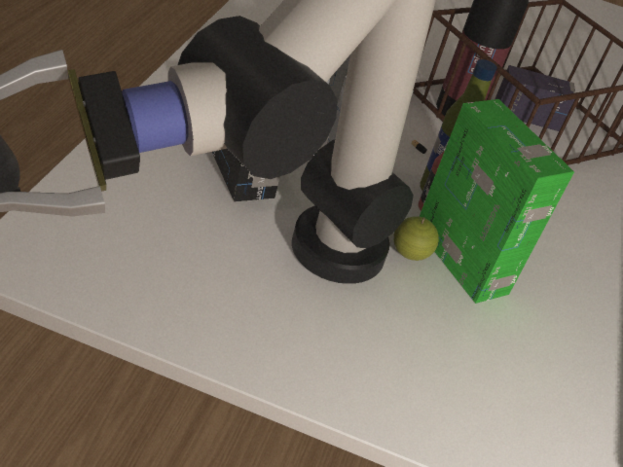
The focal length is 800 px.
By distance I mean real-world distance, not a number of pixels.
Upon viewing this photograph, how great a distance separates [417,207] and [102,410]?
3.050ft

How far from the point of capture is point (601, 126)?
1.55m

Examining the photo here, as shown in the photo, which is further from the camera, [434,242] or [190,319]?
[434,242]

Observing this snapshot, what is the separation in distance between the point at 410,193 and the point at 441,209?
12.1cm

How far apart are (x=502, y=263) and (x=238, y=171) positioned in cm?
38.8

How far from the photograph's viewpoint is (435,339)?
3.443 feet

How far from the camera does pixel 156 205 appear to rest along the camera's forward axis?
44.49 inches

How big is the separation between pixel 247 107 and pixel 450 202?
526 millimetres

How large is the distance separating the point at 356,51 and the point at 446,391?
0.42m

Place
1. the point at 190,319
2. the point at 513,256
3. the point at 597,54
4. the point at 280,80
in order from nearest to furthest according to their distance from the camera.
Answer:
the point at 280,80 < the point at 190,319 < the point at 513,256 < the point at 597,54

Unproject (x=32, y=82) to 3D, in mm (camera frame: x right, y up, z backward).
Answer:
(-239, 129, -686)

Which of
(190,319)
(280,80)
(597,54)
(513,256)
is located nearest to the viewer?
(280,80)

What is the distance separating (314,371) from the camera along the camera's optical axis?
3.180 ft

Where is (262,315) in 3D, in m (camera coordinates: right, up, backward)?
(-0.062, -0.104, -1.018)

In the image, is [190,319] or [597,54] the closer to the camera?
[190,319]

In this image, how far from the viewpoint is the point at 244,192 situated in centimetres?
116.4

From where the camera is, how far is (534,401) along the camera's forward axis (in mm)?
1005

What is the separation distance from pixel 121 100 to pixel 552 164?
1.840ft

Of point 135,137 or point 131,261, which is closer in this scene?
point 135,137

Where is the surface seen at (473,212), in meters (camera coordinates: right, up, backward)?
(0.219, 0.028, -1.084)

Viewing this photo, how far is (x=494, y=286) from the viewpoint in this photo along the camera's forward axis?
1106mm

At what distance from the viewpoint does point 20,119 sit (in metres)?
2.48

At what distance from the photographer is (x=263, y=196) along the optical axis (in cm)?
118.3
